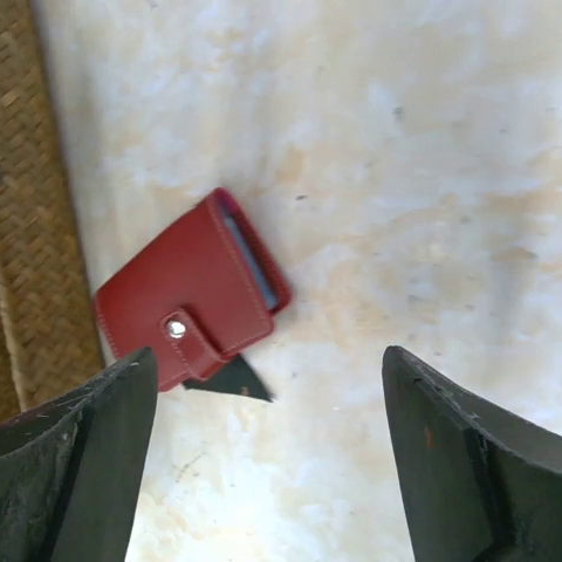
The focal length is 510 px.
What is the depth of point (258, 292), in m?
0.248
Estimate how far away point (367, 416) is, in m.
0.249
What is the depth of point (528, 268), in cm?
20.8
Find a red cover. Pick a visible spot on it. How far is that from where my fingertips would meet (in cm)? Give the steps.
Where the fingertips would meet: at (270, 354), depth: about 14.9 cm
Red cover: at (185, 283), depth: about 26.5 cm
Forward = object depth - fingertip depth = 26.5 - 14.9 = 11.6 cm
Right of the fingertips: about -4.7 cm
Down from the fingertips: about -2.1 cm
Total distance = sqrt(forward^2 + right^2 + down^2) = sqrt(11.6^2 + (-4.7)^2 + (-2.1)^2) = 12.7 cm
